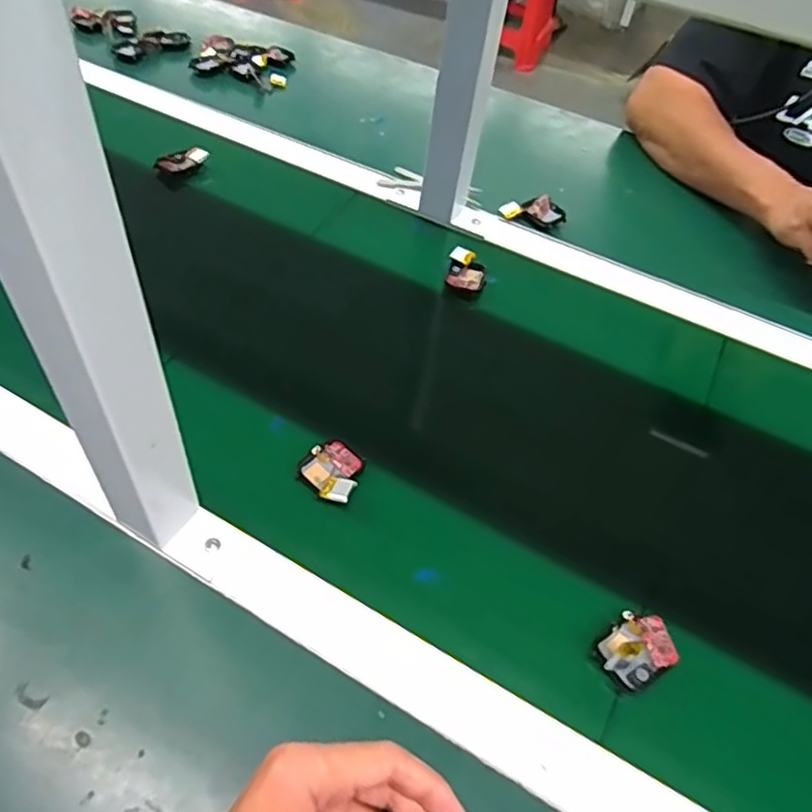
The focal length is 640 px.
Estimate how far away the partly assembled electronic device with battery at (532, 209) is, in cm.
70.0
